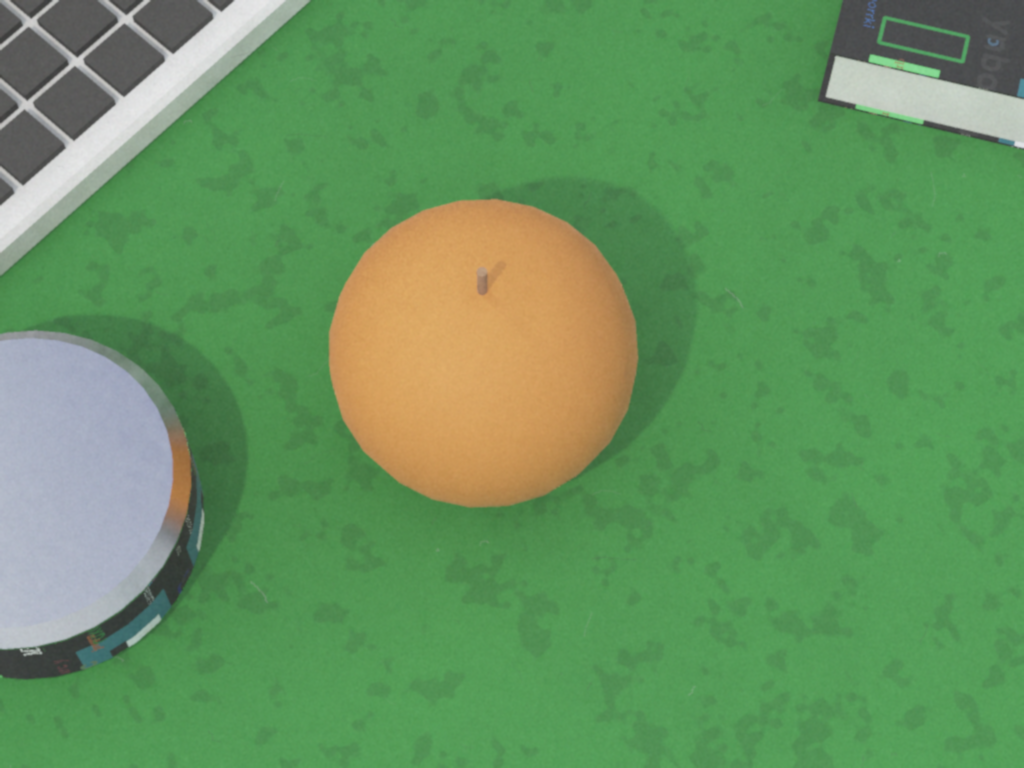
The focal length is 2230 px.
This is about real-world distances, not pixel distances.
- point-to-point distance point (773, 241)–point (893, 631): 11.6 cm.
- point (773, 241) distance to camera: 62.1 cm.
- camera-to-point (778, 355) distance: 60.7 cm.
- distance point (87, 418) to point (37, 81): 11.3 cm.
- range to point (87, 418): 56.1 cm.
- distance from camera to point (893, 631): 57.6 cm.
- Euclidean distance point (778, 355) to point (697, 430): 3.2 cm.
